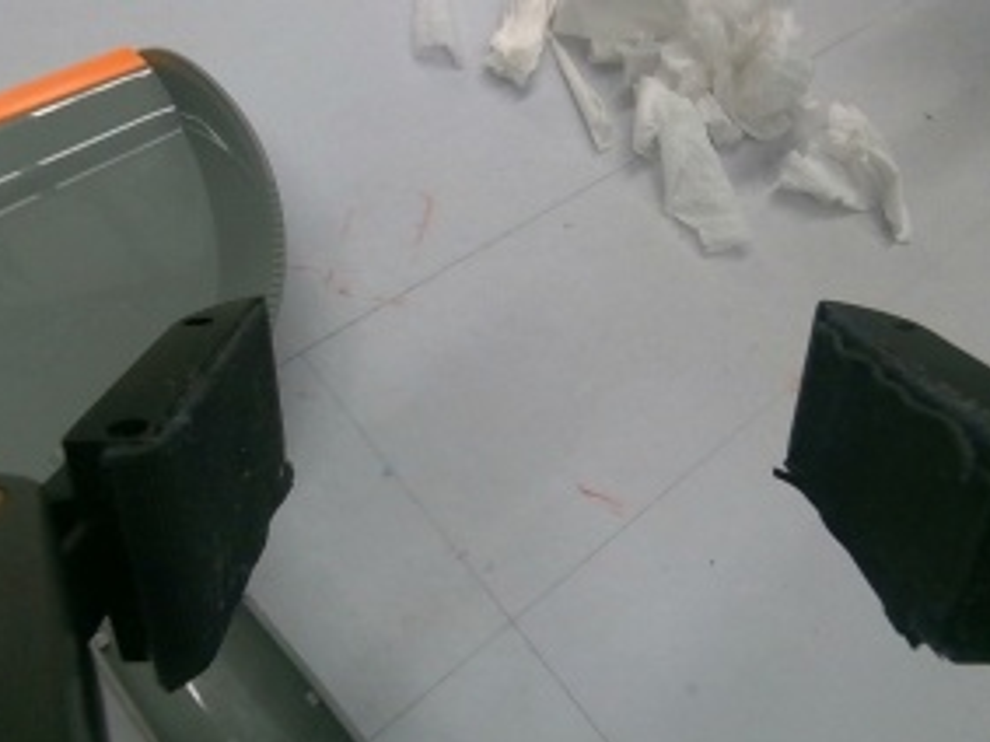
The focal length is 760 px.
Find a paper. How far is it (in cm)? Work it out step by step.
Position in the image: (841, 169)
Edges: (845, 205), (877, 131)
Size in the image = √((877 − 845)² + (205 − 131)²) = 81 px
True size ≈ 2.9 cm
Depth = focal length × true size ÷ size in the image = 760 × 2.9 ÷ 81 = 27.2 cm
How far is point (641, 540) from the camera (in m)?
0.199
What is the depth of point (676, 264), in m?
0.241
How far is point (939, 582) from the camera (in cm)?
8.3
